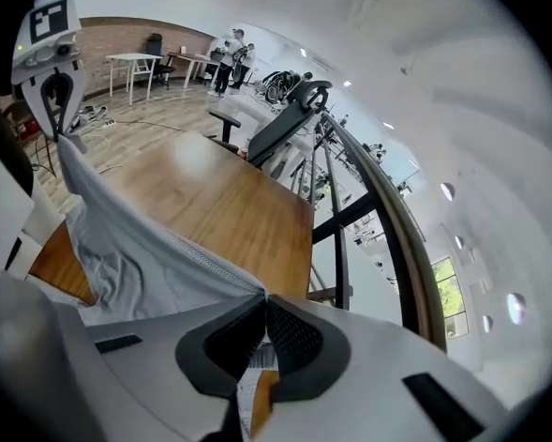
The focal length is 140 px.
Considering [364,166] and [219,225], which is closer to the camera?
[219,225]

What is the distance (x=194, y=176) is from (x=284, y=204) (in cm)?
31.1

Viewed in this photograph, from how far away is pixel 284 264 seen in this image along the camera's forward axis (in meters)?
0.377

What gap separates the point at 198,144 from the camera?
43.6 centimetres

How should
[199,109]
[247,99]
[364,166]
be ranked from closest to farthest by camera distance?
[364,166] < [247,99] < [199,109]

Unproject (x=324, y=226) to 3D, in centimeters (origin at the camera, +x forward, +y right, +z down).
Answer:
(61.3, 21.7, 2.5)

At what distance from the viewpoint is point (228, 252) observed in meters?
0.310

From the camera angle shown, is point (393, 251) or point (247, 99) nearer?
point (393, 251)

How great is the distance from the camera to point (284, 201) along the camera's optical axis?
0.519 meters

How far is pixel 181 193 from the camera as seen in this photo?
31.6 cm

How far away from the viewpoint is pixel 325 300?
6.842ft

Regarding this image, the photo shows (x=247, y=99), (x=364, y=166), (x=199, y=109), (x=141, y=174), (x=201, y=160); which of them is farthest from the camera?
(x=199, y=109)

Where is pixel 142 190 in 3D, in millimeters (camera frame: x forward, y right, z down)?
(261, -325, -79)

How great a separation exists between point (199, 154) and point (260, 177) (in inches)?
9.13

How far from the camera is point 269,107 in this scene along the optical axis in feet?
3.945

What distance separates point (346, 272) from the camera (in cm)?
40.5

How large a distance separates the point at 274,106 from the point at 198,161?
1114mm

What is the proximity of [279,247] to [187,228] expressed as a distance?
24.5 cm

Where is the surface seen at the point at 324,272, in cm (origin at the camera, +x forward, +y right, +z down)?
(268.9, 99.5, 103.9)

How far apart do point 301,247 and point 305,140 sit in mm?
1075

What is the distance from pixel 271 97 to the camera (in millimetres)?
1310

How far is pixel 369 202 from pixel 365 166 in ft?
0.635

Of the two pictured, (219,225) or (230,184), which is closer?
(219,225)
